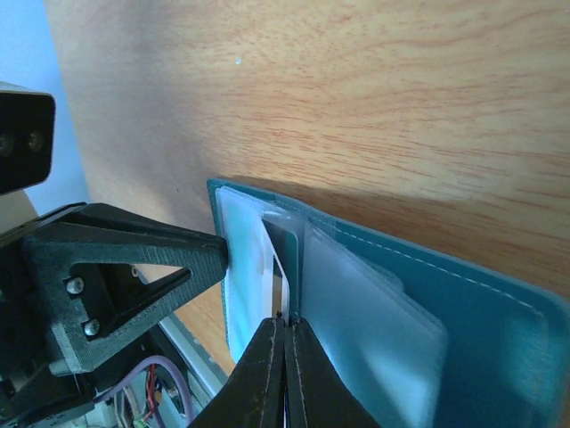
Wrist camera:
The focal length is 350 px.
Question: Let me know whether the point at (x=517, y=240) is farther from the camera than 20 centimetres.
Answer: no

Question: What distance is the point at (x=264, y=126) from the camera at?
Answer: 13.6 centimetres

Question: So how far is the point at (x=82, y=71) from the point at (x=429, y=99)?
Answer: 38.9 centimetres

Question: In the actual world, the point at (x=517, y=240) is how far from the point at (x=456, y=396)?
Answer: 4.1 centimetres

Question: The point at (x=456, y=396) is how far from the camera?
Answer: 8.5 centimetres

